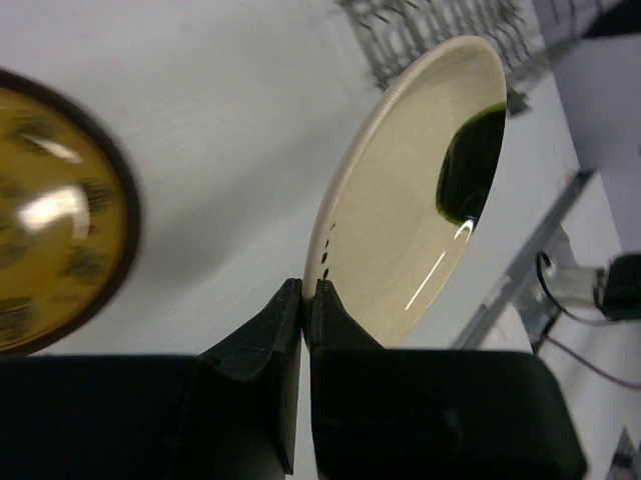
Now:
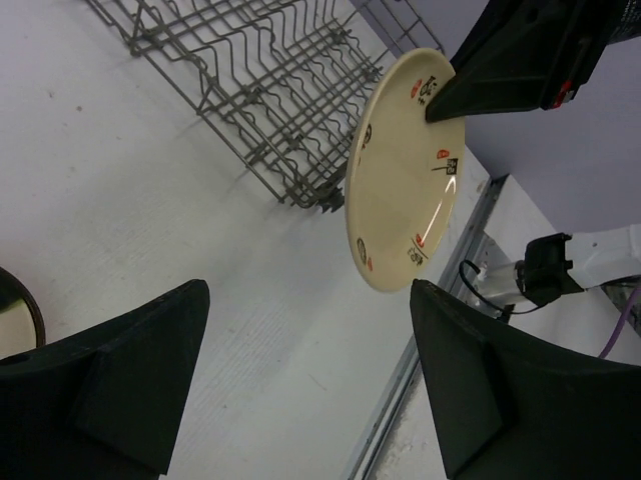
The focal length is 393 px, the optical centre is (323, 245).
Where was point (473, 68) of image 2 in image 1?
moved
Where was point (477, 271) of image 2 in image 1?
[547, 265]
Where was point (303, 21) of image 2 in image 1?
out of view
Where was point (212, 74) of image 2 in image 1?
out of view
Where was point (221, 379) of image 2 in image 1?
hidden
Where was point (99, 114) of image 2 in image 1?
out of view
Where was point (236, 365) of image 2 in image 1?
hidden
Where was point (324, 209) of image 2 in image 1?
hidden
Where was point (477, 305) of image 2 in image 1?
[536, 302]
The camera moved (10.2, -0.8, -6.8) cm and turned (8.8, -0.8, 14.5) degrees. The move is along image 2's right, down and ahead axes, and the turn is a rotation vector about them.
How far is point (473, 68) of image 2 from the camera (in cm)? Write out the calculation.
Match in image 1: it moved, so can't triangulate
Estimated depth: about 24.4 cm
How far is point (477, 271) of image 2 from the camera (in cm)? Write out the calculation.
Match in image 1: (547, 265)
Lens distortion: small
With the camera's turn undone = (547, 265) rotated by (-8.8, 0.8, -14.5) degrees = (562, 267)
Parallax in x = 562 - 477 = 85 px
Pixels from centre = 562 - 323 = 239 px
Depth = (focal length * move right - pixels from centre * move ahead) / parallax = (393 * 10.2 - 239 * (-6.8)) / 85 = (4008.6 - (-1625.2)) / 85 = 5633.8 / 85 = 66.3 cm
